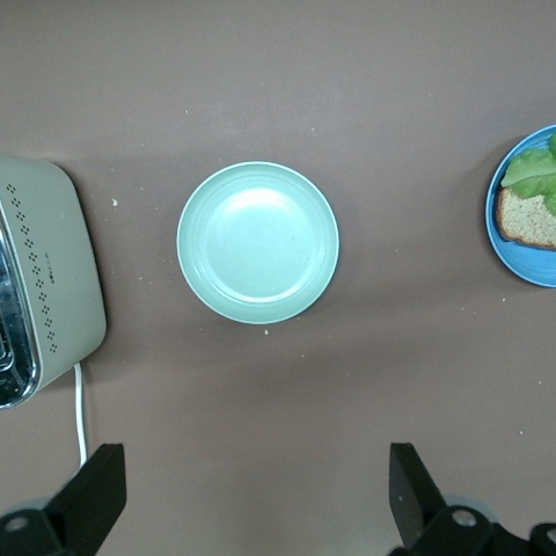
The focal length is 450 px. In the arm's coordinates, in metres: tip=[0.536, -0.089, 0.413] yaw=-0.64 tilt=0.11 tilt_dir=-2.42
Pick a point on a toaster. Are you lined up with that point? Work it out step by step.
Toaster: at (1, 242)
Spot straight below the gripper: (287, 267)
Gap right in the image ≈ -0.247 m
Gap up in the image ≈ 0.054 m
Image right, in the arm's axes = (cos(yaw), sin(yaw)) = (cos(-0.64), sin(-0.64)) = (0.802, -0.597)
Image up, in the arm's axes = (-sin(yaw), cos(yaw)) = (0.597, 0.802)
Move = gap right · image right + gap up · image up = -0.247 · (0.802, -0.597) + 0.054 · (0.597, 0.802) = (-0.166, 0.191) m
Goal = tip + move = (0.536, -0.089) + (-0.166, 0.191) = (0.370, 0.102) m
Length of the move = √((-0.166)² + 0.191²) = 0.253 m
Lined up (within 0.02 m)? 0.253 ≥ 0.02, so no
